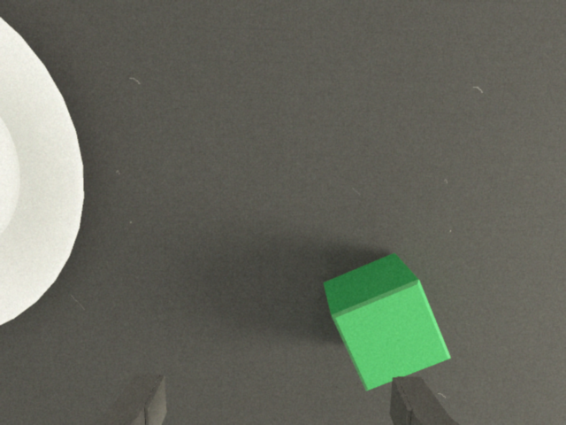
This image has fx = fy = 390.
Estimate how far from the lens the block at column 385, row 320 is. Reply in plain English.
Answer:
Approximately 19.1 cm.
the depth at the point at column 369, row 177? Reply in plain English.
Answer:
Approximately 22.3 cm.
Estimate how far the point at column 99, row 41 lies from the block at column 385, row 320 in the physical scene. Reply in plain English.
Answer:
Around 20.9 cm, point to point.
Distance of the point at column 99, row 41 from camera < 10 cm?
Answer:
no
What distance separates the point at column 280, row 249 from the camera? Reply in plain English.
Answer:
Roughly 23.2 cm from the viewpoint.
Find the depth of the point at column 494, row 38. Reply in plain English.
Answer:
Its depth is about 20.8 cm.
What's the camera depth reading for the point at column 437, row 209? Reply in plain English.
Answer:
The depth is 22.7 cm.
Can you measure the point at column 437, row 209 to the point at column 494, row 38? Reply in plain English.
Answer:
Approximately 9.5 cm.
